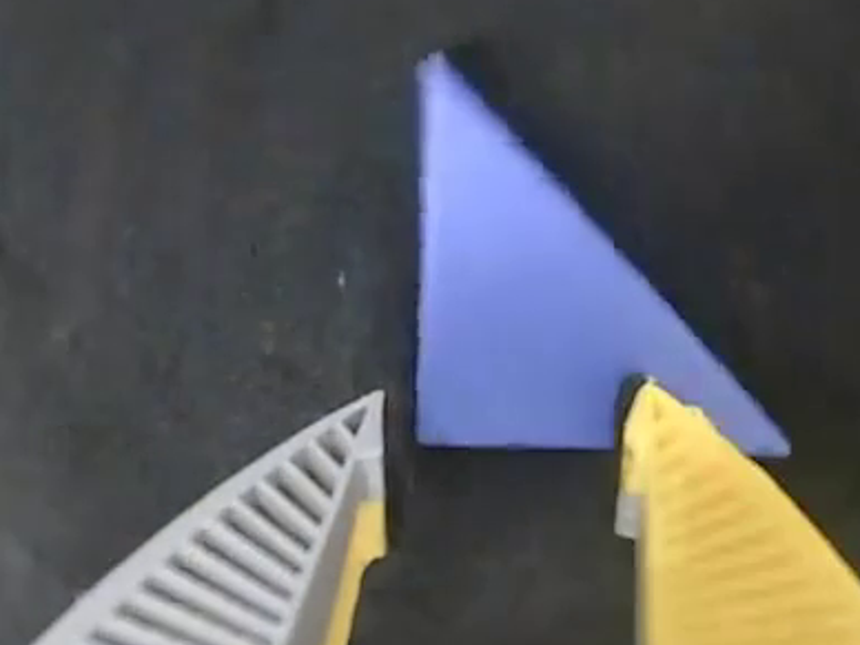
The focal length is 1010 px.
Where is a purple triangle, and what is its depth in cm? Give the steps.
Location: (539, 318)
Edges: (417, 426), (613, 249)
Size in pixels = √((613 - 417)² + (426 - 249)²) = 264 px
True size ≈ 3.3 cm
Depth = focal length · true size / size in pixels = 1010 · 3.3 / 264 = 12.6 cm
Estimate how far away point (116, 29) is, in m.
0.120
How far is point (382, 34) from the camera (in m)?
0.120
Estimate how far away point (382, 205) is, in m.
0.125
